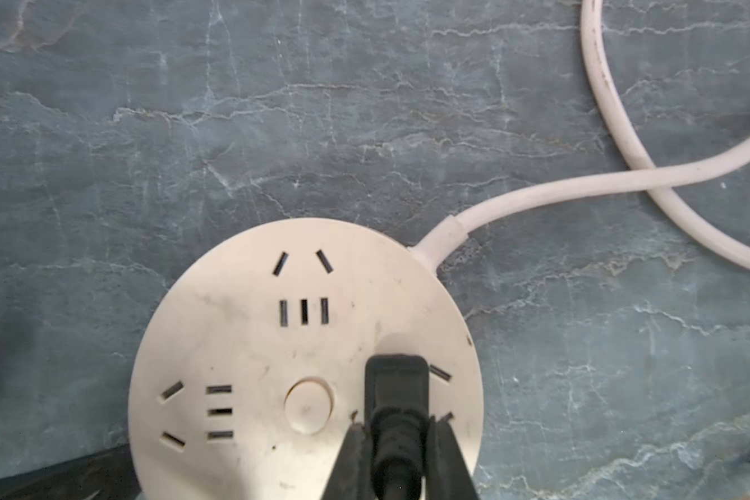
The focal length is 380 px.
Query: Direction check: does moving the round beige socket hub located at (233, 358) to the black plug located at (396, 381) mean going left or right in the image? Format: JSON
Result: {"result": "right"}
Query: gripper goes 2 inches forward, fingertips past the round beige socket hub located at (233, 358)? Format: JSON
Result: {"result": true}
